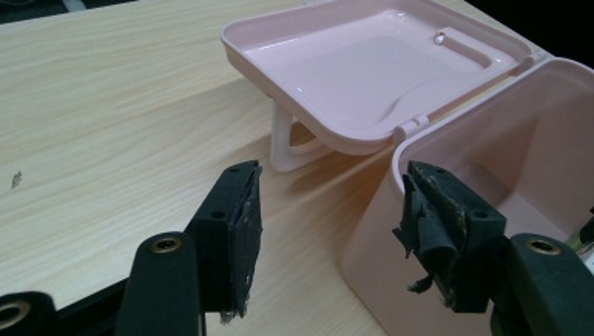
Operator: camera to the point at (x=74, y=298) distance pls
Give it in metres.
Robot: 0.218 metres
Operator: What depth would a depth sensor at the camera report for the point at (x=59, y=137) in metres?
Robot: 0.292 metres
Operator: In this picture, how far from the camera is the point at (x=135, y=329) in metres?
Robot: 0.050 metres
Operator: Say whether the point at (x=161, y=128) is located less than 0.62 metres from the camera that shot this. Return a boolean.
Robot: true
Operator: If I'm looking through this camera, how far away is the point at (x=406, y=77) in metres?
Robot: 0.264 metres
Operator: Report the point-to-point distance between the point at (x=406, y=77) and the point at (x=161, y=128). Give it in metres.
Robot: 0.223 metres
